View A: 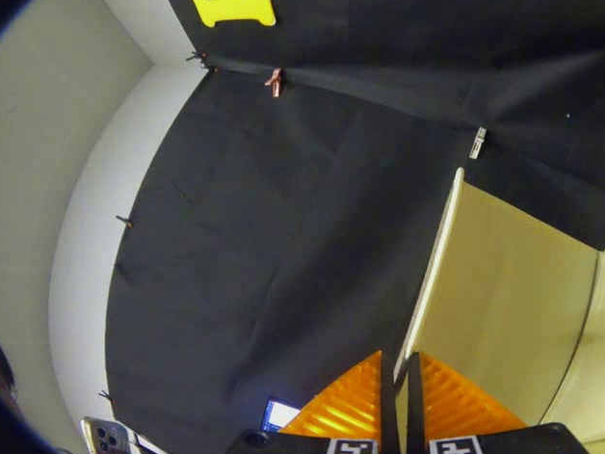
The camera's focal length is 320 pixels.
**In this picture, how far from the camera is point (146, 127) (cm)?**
136.6

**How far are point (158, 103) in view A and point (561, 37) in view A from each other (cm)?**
165.0

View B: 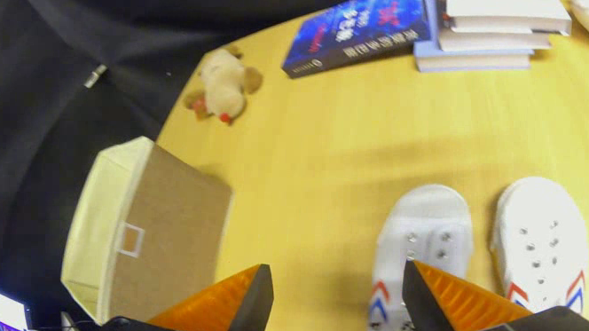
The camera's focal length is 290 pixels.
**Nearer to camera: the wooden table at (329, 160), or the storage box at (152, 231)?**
storage box

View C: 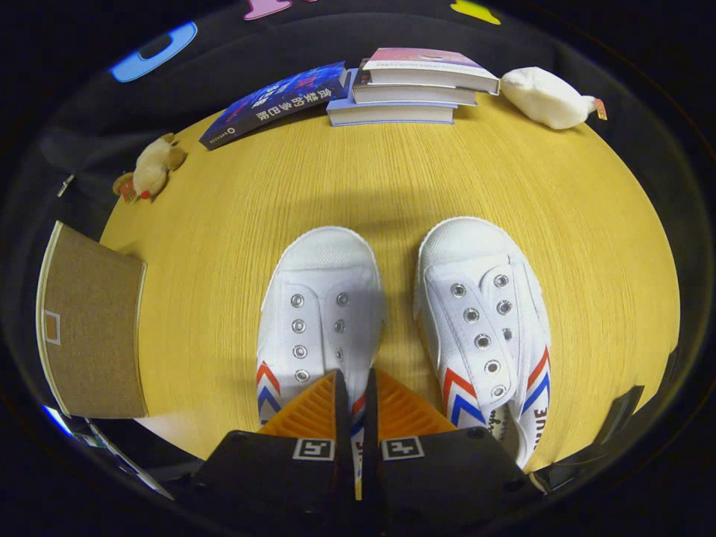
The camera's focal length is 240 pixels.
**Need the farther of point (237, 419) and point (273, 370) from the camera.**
point (237, 419)

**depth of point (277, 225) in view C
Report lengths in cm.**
23.8

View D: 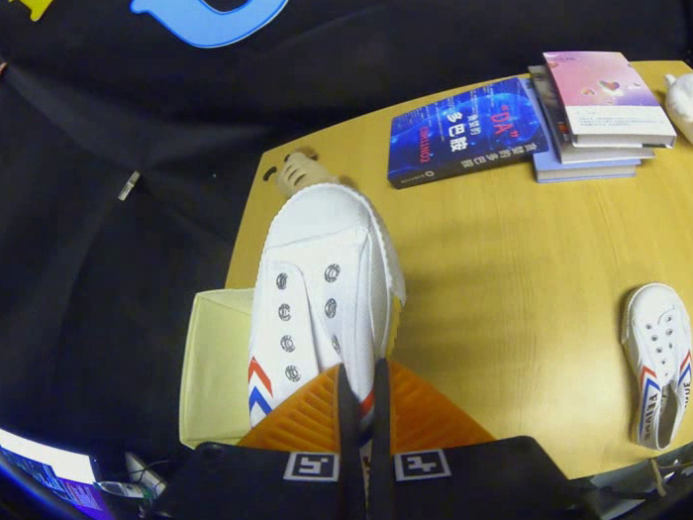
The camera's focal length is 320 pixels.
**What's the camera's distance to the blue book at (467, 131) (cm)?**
45.1

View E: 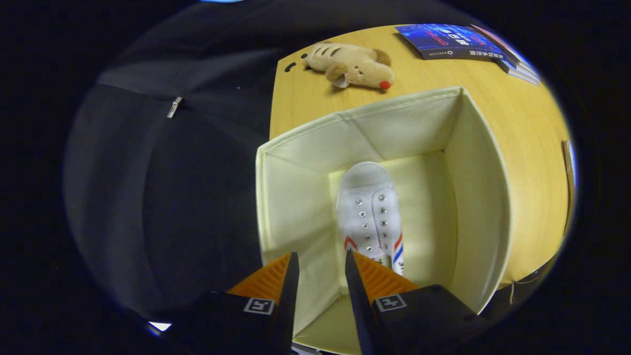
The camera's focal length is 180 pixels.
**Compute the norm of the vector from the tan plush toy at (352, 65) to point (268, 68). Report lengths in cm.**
54.3

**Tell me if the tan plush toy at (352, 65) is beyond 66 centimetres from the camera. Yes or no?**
no

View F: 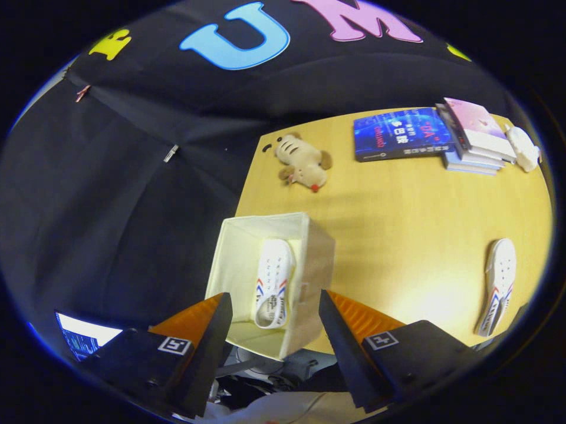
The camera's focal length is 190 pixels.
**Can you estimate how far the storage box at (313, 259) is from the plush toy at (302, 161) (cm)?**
33.0

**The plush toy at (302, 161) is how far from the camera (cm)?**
51.8

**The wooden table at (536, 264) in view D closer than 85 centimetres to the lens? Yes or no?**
yes

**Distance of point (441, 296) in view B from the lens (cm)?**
9.7

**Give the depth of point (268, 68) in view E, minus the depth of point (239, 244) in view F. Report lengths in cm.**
19.1

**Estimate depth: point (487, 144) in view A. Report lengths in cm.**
81.0

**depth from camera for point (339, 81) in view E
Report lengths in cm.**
28.1

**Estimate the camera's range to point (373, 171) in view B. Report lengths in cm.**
34.2

